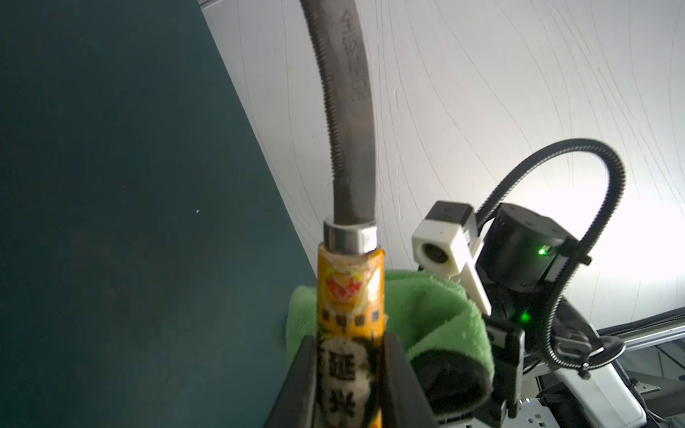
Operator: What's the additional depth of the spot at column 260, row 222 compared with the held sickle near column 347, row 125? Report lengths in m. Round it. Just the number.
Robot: 0.42
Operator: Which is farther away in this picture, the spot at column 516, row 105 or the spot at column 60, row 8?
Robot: spot at column 516, row 105
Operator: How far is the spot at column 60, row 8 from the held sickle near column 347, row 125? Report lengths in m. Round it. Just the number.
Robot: 0.34
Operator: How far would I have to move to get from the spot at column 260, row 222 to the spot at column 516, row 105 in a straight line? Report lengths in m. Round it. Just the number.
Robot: 0.55
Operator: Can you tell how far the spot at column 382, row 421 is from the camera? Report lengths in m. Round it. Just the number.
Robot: 0.07
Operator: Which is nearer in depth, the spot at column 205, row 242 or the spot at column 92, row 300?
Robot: spot at column 92, row 300
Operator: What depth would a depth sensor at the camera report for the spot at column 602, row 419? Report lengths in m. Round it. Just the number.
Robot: 0.30
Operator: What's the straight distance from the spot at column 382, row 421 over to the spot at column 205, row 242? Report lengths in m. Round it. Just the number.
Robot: 0.32
